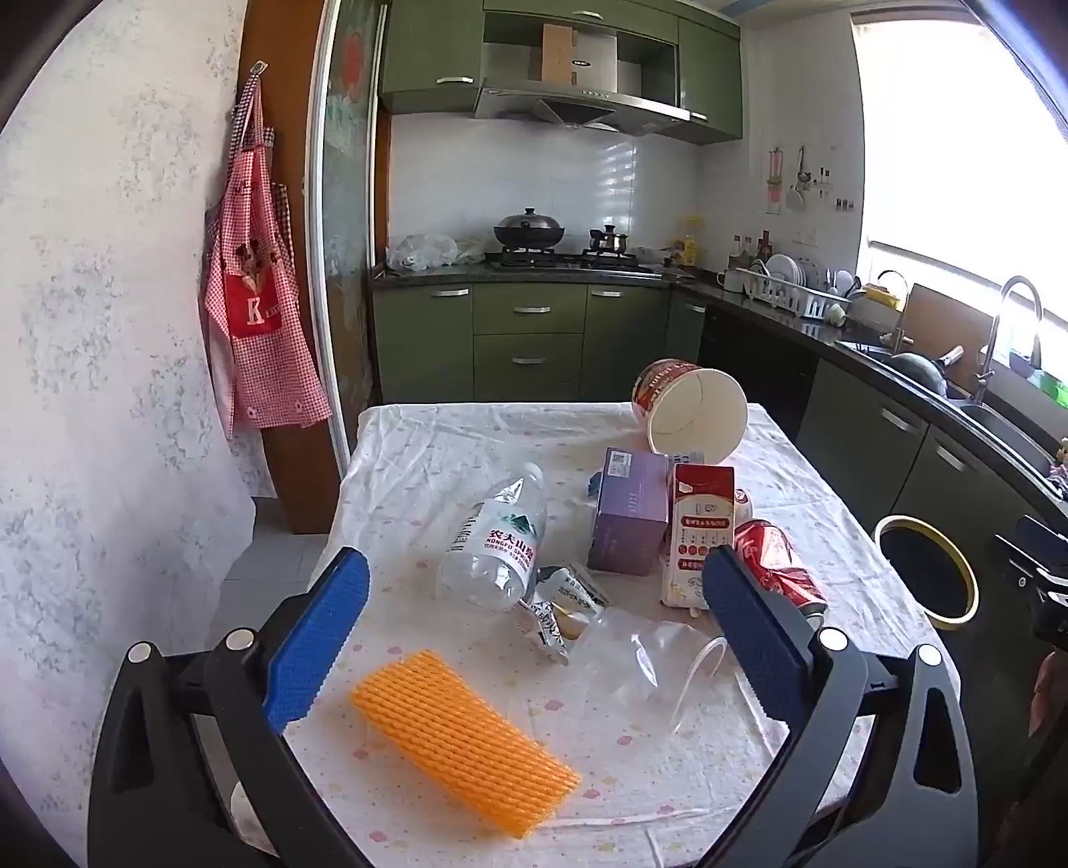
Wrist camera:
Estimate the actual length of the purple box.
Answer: 0.104 m
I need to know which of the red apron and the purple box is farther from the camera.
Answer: the red apron
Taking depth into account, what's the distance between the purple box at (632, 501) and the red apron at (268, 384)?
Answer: 0.994 m
